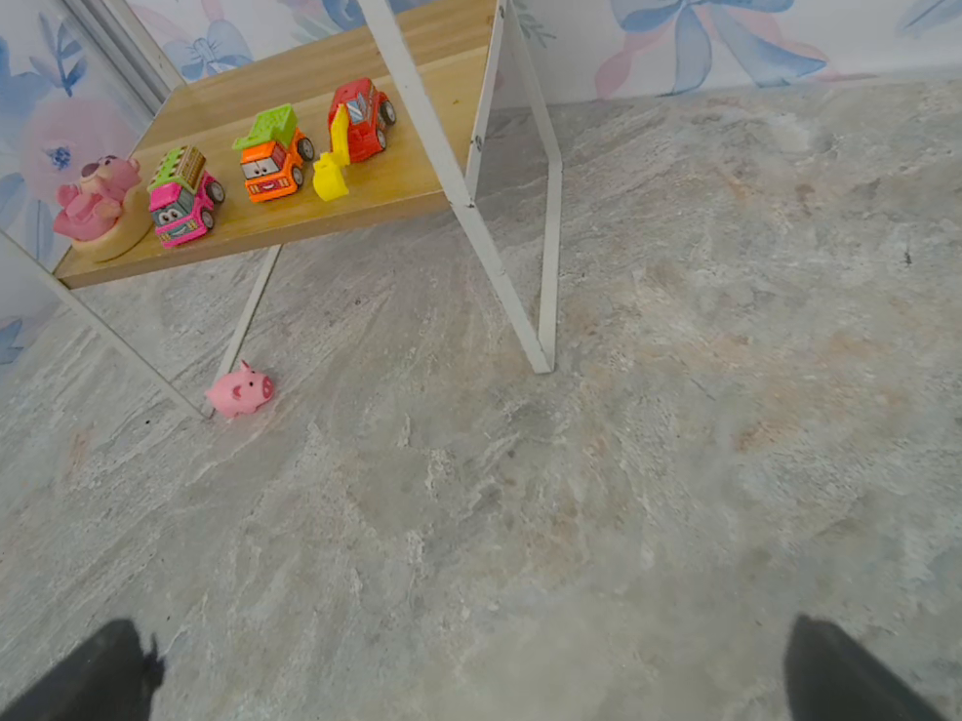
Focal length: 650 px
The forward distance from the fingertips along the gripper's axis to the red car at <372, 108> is 301mm.
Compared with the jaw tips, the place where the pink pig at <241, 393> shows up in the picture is higher.
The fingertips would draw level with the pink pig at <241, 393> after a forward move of 350mm.
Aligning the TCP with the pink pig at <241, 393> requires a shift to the left.
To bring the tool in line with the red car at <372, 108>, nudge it left.
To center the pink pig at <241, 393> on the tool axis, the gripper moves 167mm to the left and 209mm down.
